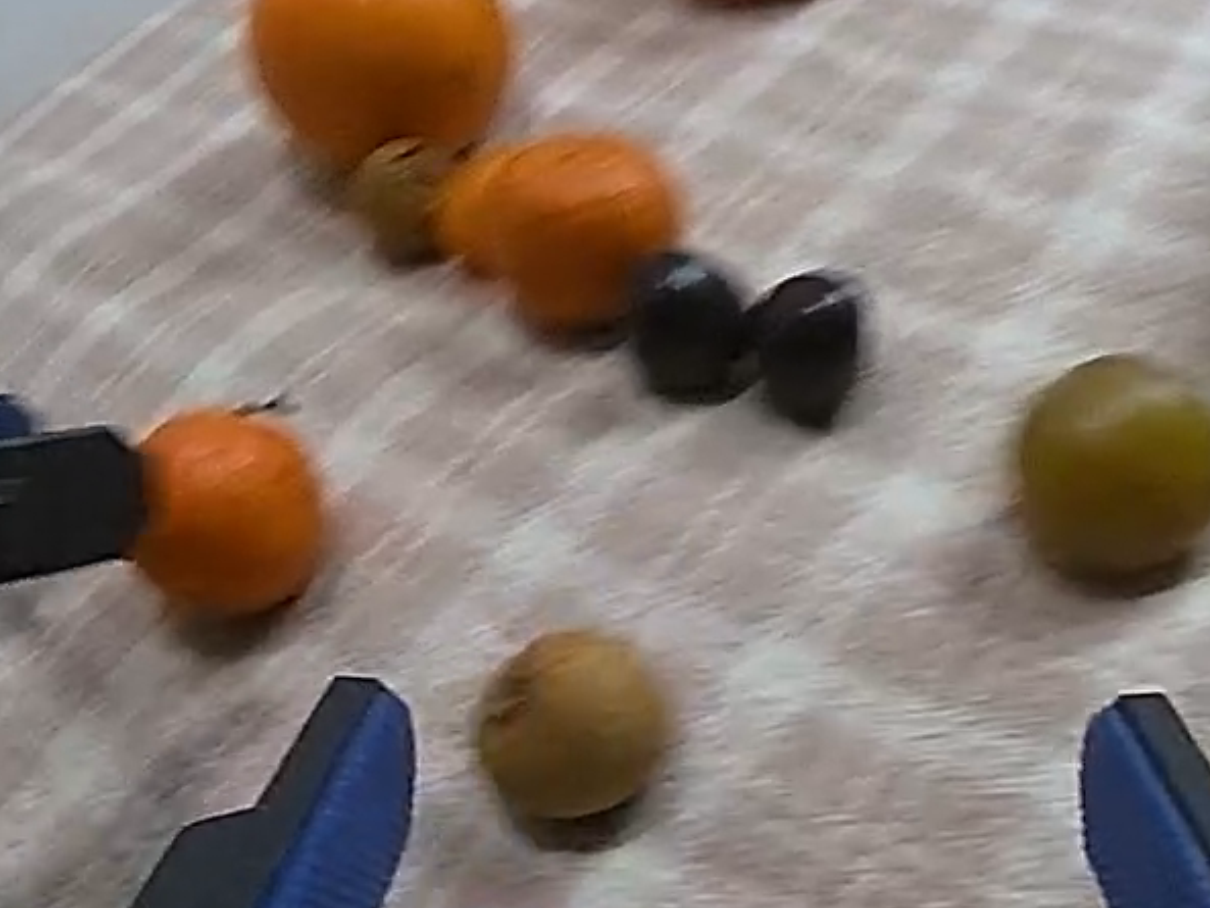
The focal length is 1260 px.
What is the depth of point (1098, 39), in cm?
28.9
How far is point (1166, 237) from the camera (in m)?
0.235
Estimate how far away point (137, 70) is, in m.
0.382
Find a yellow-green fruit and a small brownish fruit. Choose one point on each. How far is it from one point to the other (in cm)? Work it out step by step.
Yellow-green fruit: pixel (1119, 460), depth ≈ 17.0 cm
Small brownish fruit: pixel (572, 731), depth ≈ 15.6 cm
Gap in the image plane ≈ 8.2 cm
Depth gap = 17.0 - 15.6 = 1.4 cm
Total distance = √(gap in the image plane² + depth gap²) = √(8.2² + 1.4²) = 8.3 cm
